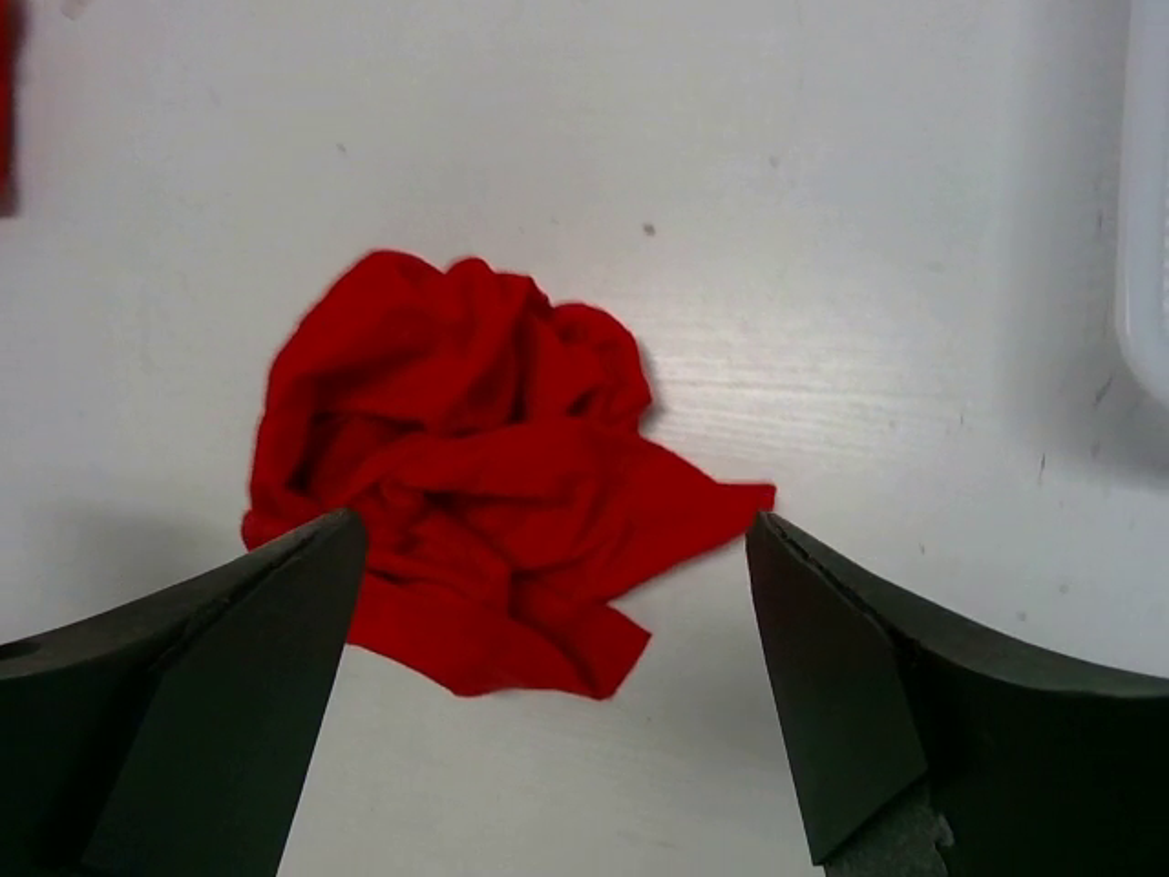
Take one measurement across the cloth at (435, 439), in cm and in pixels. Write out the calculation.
Actual size ≈ 19.6 cm
Opposite edges: (300, 325), (618, 594)
Size in the image = √((618 − 300)² + (594 − 325)²) = 417 px
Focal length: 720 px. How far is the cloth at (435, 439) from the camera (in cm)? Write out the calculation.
Depth = focal length × actual size / size in the image = 720 × 19.6 / 417 = 33.8 cm
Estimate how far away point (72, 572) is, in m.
0.48
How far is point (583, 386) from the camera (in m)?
0.34
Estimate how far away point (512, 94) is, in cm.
41.6
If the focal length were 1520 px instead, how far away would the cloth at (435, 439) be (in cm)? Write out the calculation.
Depth = focal length × actual size / size in the image = 1520 × 19.6 / 417 = 71.4 cm
